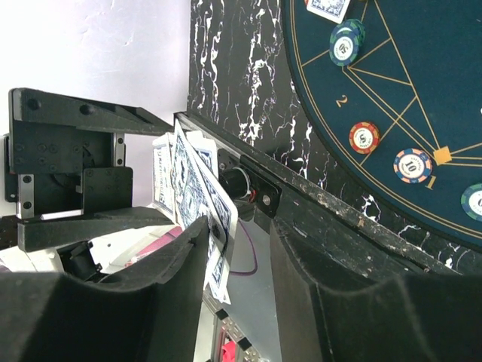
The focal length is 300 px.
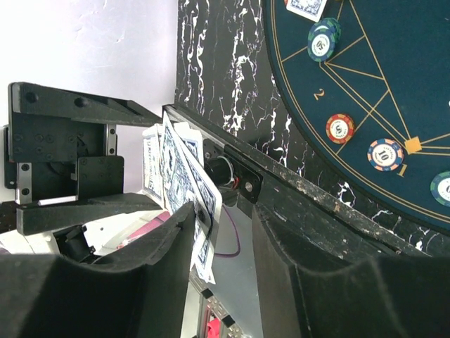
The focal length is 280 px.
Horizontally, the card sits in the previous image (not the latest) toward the right.
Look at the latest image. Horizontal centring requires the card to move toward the left.
